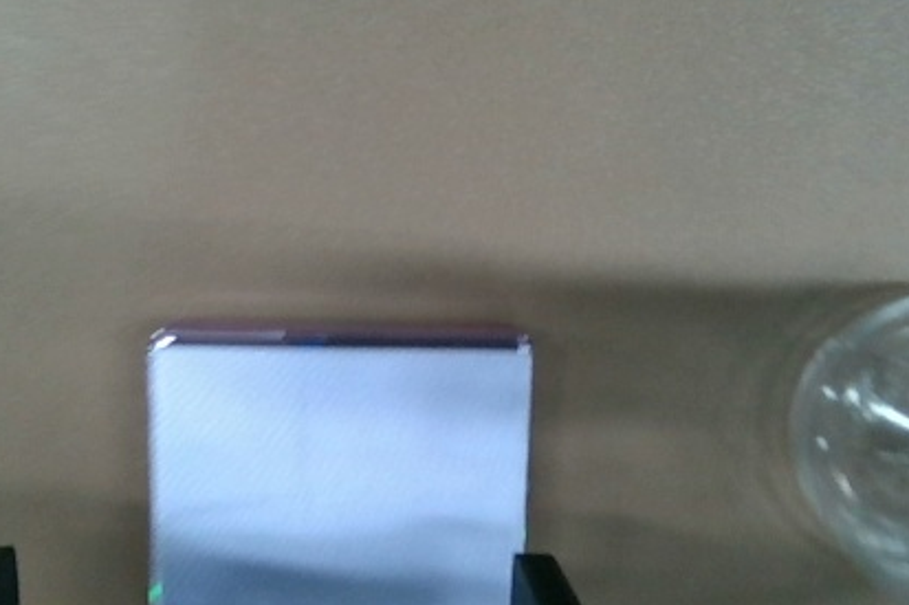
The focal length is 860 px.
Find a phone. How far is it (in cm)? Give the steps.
Position in the image: (340, 465)
Opposite edges: (153, 535), (523, 538)
Apparent size = sqrt((523 - 153)**2 + (538 - 535)**2) = 370 px
True size ~ 7.5 cm
Depth = focal length * true size / apparent size = 860 * 7.5 / 370 = 17.4 cm
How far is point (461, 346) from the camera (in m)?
0.171
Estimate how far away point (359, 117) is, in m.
0.173
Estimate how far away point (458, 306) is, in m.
0.178
